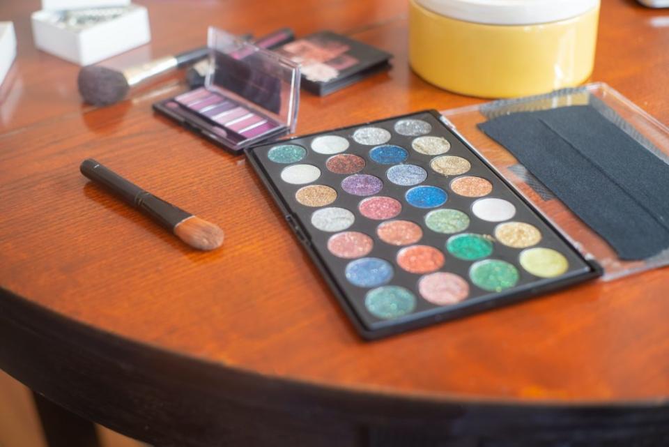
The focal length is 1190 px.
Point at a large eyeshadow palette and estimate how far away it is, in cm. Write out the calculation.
Position in the image: (413, 224)
Edge pixels: (246, 152), (597, 275)
Apparent span = sqrt((597 - 246)^2 + (275 - 152)^2) = 372 px
Physical span: about 21.5 cm
Distance from the camera = focal length * physical span / apparent span = 1190 * 21.5 / 372 = 68.8 cm
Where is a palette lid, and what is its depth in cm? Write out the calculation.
Position in the image: (254, 77)
Edge pixels: (208, 43), (297, 109)
Apparent span = sqrt((297 - 208)^2 + (109 - 43)^2) = 111 px
Physical span: about 7.6 cm
Distance from the camera = focal length * physical span / apparent span = 1190 * 7.6 / 111 = 81.5 cm
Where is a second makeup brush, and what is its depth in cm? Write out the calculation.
Position in the image: (157, 208)
Edge pixels: (82, 164), (220, 245)
Apparent span = sqrt((220 - 82)^2 + (245 - 164)^2) = 160 px
Physical span: about 9.5 cm
Distance from the camera = focal length * physical span / apparent span = 1190 * 9.5 / 160 = 70.7 cm
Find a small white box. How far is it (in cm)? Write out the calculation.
Position in the image: (90, 33)
Edge pixels: (33, 35), (149, 28)
Apparent span = sqrt((149 - 33)^2 + (35 - 28)^2) = 116 px
Physical span: about 8.9 cm
Distance from the camera = focal length * physical span / apparent span = 1190 * 8.9 / 116 = 91.3 cm
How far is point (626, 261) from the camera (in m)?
0.668
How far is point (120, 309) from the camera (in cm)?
65.2
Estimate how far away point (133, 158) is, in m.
0.782
